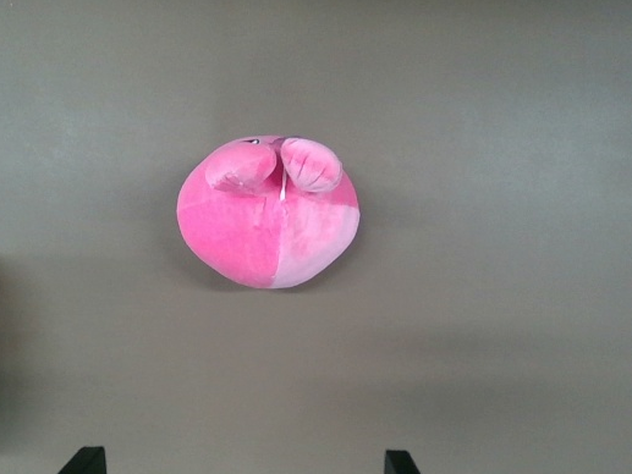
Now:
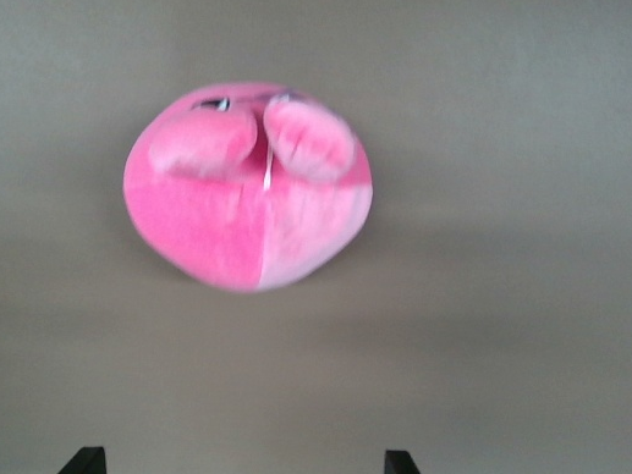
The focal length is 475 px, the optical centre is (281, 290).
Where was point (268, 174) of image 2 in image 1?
[283, 189]
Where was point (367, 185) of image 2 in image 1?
[355, 207]
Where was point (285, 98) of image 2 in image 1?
[295, 138]
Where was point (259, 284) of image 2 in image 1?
[276, 274]
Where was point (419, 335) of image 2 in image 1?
[405, 337]
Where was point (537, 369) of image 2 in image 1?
[506, 368]
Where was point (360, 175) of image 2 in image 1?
[349, 199]
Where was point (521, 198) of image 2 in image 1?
[478, 224]
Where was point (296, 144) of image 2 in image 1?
[302, 165]
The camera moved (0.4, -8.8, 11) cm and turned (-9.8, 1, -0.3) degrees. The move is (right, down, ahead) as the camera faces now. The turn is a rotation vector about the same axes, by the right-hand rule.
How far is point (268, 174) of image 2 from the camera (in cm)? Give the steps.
Match in image 1: (283, 189)
Lens distortion: small
Without the rotation = (283, 189) rotated by (9.8, -1, 0.3) degrees = (275, 100)
Parallax in y = 100 - 174 = -74 px
Pixels from centre = 100 - 290 = -190 px
Depth = (focal length * move down - pixels from centre * move ahead) / parallax = (475 * (-8.8) - (-190) * 11) / (-74) = (-4180 - (-2090)) / (-74) = -2090 / (-74) = 28.2 cm
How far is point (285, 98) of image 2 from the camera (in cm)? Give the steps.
Match in image 1: (295, 138)
Lens distortion: small
Without the rotation = (295, 138) rotated by (9.8, -1, 0.3) degrees = (288, 42)
Parallax in y = 42 - 98 = -56 px
Pixels from centre = 42 - 290 = -248 px
Depth = (focal length * move down - pixels from centre * move ahead) / parallax = (475 * (-8.8) - (-248) * 11) / (-56) = (-4180 - (-2728)) / (-56) = -1452 / (-56) = 25.9 cm
